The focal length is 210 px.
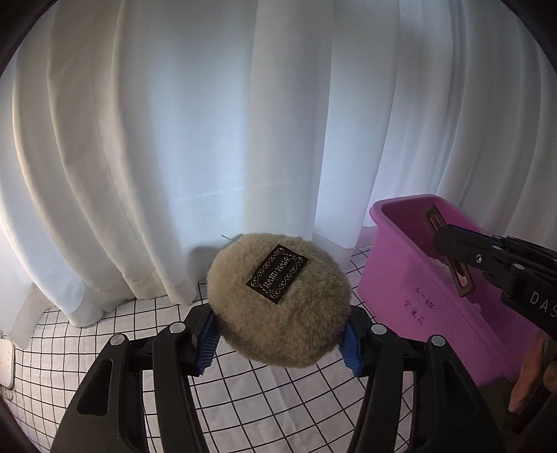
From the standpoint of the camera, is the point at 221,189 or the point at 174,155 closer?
the point at 174,155

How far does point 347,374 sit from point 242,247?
29.3 cm

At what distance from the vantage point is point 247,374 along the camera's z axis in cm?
26.1

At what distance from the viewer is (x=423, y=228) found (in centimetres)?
39.1

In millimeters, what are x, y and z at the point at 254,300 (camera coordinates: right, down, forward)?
(-10, 30, 89)

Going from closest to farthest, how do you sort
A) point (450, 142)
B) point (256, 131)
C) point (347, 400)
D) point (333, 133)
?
1. point (256, 131)
2. point (347, 400)
3. point (333, 133)
4. point (450, 142)

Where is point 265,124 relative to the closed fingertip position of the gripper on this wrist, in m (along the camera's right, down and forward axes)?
(-0.012, -0.144, 0.066)

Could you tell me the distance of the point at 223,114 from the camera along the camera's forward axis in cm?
23.8

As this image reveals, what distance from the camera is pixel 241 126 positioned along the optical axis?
0.256 meters

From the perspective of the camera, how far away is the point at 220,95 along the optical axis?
0.220 m

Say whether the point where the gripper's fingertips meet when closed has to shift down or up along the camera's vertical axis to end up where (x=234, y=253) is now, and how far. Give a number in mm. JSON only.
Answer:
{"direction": "up", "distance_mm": 25}

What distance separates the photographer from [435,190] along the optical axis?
1.374 ft

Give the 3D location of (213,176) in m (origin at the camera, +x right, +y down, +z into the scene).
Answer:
(-0.092, -0.080, 0.289)

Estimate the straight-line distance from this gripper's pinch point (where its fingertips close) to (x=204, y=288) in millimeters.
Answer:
300

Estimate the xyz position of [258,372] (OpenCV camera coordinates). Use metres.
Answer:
(-0.028, 0.206, 0.264)

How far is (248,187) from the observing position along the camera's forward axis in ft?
0.834

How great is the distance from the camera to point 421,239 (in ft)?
1.326

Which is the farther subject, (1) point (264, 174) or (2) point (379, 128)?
(2) point (379, 128)

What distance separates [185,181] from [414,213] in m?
0.406

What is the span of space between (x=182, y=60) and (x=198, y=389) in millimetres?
435

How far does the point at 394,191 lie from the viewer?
1.326ft

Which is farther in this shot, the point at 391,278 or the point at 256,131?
the point at 391,278

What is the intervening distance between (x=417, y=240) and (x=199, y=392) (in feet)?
1.669

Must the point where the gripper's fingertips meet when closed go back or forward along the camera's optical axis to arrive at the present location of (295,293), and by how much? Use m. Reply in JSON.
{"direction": "back", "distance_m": 0.042}

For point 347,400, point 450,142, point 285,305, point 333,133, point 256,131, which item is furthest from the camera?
point 450,142

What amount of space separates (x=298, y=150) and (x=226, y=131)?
0.108 meters

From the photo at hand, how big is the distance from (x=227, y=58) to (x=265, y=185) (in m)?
0.172
